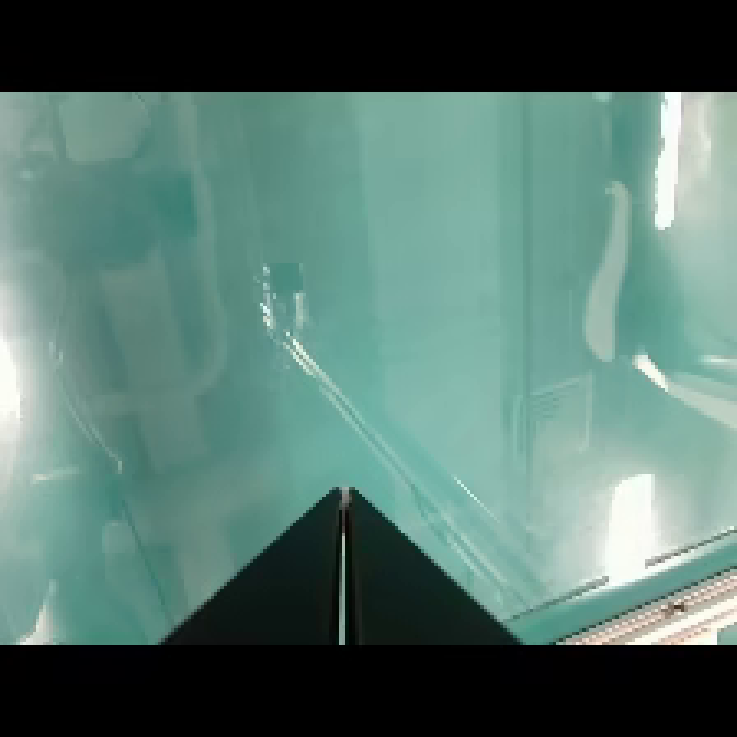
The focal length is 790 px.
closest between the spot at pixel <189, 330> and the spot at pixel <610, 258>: spot at pixel <189, 330>
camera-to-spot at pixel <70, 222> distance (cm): 25
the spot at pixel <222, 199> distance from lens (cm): 27
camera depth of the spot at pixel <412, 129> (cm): 28
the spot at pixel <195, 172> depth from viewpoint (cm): 26
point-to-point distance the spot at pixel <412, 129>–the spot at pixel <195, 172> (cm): 8
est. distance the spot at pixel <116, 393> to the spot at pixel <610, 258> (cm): 21
